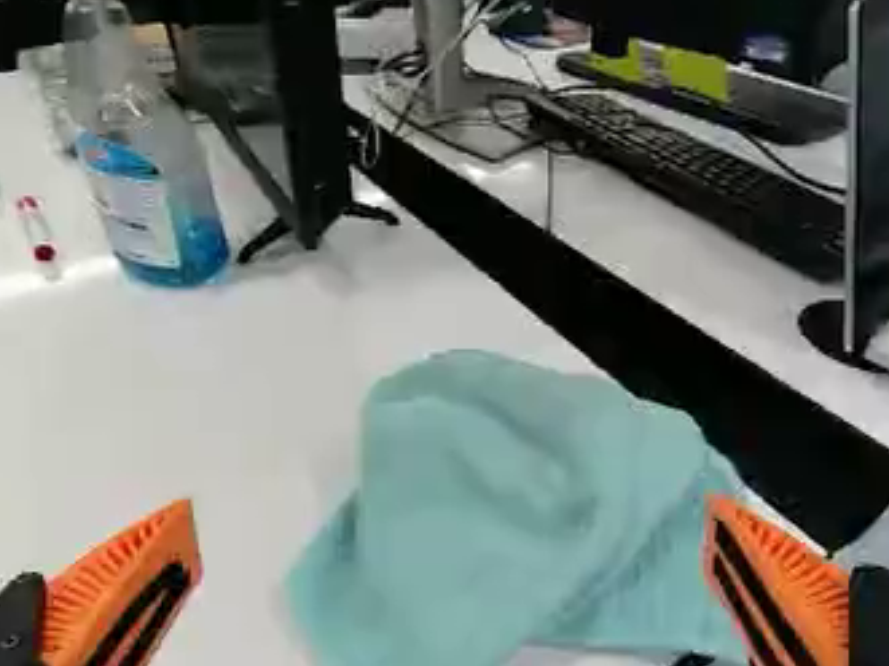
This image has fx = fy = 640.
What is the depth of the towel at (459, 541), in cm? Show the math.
Actual size ≈ 23.0 cm
Endpoints: (288, 589), (725, 467)
Size in the image = √((725 - 288)² + (589 - 467)²) = 454 px
Distance from the camera = focal length × actual size / size in the image = 640 × 23.0 / 454 = 32.4 cm
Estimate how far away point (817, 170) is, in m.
0.70
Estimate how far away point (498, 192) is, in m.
0.67
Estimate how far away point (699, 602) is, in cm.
29.5
